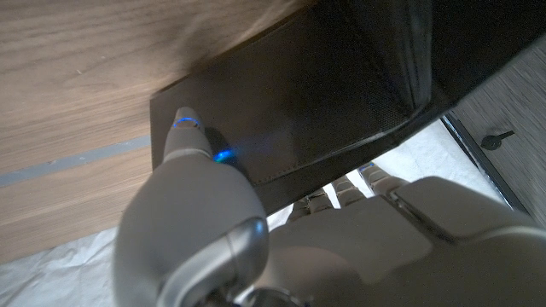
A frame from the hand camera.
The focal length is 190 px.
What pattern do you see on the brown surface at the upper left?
It has a wood-grain pattern with streaks running along it.
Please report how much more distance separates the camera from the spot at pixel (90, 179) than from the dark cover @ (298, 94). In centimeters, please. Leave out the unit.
12.3
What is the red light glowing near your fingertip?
The light is blue, not red.
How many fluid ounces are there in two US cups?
Two US cups equal 16 US fluid ounces.
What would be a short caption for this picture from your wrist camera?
Robot hand gripping a dark, flat item
